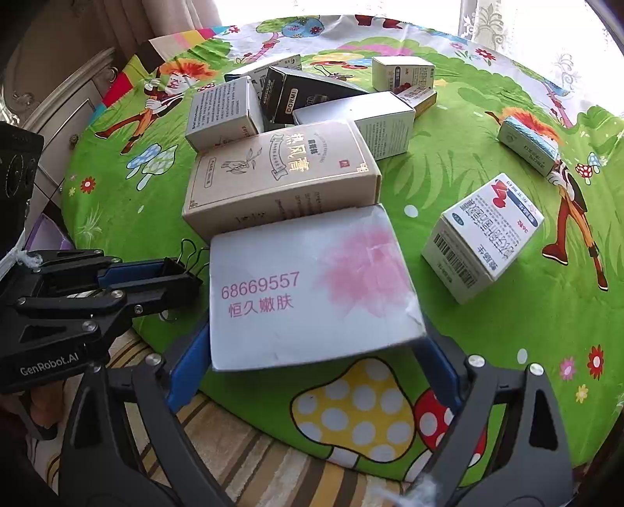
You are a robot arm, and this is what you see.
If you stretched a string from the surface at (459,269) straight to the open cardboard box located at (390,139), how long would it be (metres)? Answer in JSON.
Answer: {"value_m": null}
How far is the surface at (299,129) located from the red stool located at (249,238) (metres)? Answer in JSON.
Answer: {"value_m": null}
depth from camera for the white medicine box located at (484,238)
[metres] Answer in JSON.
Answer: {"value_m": 0.091}
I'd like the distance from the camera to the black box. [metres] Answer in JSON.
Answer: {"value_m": 0.144}
